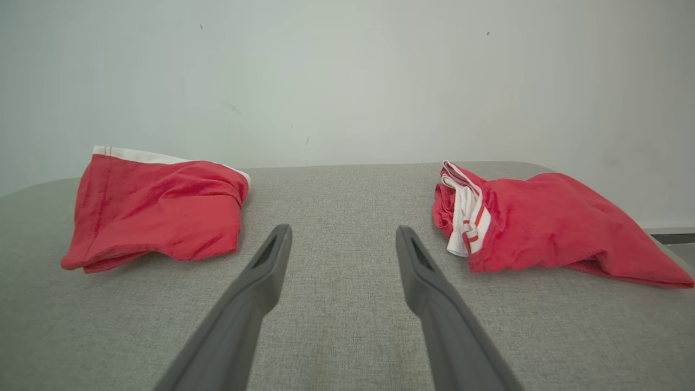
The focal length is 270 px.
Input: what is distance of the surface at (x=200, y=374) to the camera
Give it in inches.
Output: The surface at (x=200, y=374) sits 2.1 in from the camera.
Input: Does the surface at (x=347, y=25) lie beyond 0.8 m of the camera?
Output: No.
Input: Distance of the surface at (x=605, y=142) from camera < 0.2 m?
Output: No.
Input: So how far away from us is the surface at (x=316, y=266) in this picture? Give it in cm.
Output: Looking through the camera, the surface at (x=316, y=266) is about 24.2 cm away.
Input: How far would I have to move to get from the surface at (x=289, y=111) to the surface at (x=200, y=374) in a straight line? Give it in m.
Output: The distance of the surface at (x=289, y=111) from the surface at (x=200, y=374) is about 0.601 m.
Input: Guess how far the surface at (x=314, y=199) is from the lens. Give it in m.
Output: Looking through the camera, the surface at (x=314, y=199) is about 0.345 m away.
